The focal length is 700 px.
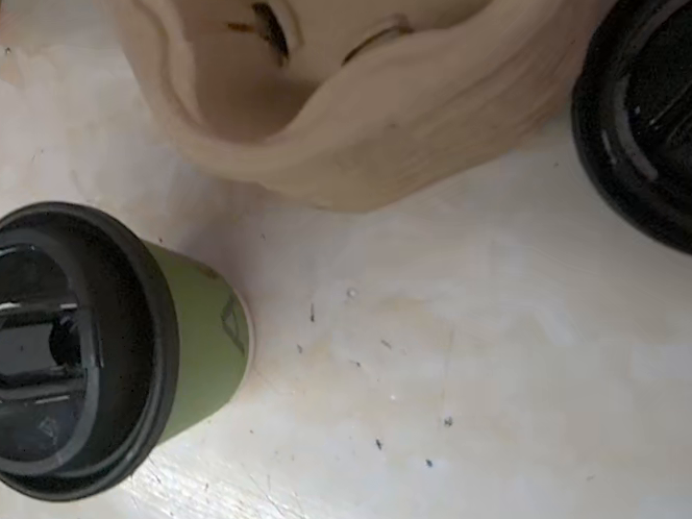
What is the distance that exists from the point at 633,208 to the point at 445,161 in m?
0.06

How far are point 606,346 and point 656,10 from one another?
0.325 feet

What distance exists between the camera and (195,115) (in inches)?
7.41

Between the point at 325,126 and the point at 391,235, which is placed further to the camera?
the point at 391,235

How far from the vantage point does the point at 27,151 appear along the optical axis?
341 mm

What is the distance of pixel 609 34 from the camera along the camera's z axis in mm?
242

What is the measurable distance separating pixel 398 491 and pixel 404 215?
0.10 metres

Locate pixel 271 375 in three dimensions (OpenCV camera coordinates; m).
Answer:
(-0.032, 0.045, 0.304)

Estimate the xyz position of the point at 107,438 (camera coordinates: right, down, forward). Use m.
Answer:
(-0.066, 0.048, 0.192)

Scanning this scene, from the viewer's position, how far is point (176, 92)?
7.46 inches

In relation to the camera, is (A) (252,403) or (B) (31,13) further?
(B) (31,13)

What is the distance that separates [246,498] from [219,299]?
0.09m

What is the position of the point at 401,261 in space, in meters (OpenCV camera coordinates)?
(0.017, 0.000, 0.295)

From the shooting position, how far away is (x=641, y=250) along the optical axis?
0.915 feet

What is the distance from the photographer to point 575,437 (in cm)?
28.0

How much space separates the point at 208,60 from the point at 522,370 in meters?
0.15

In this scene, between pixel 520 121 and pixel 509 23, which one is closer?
pixel 509 23

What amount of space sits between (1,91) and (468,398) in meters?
0.27

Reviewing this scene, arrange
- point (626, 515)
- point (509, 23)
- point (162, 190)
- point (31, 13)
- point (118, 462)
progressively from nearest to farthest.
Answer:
point (509, 23) → point (118, 462) → point (626, 515) → point (162, 190) → point (31, 13)

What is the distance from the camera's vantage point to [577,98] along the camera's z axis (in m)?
0.25

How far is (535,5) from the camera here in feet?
0.55

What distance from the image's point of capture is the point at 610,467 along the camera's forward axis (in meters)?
0.28

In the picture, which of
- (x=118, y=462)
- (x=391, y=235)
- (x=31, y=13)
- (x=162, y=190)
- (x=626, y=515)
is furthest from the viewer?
(x=31, y=13)
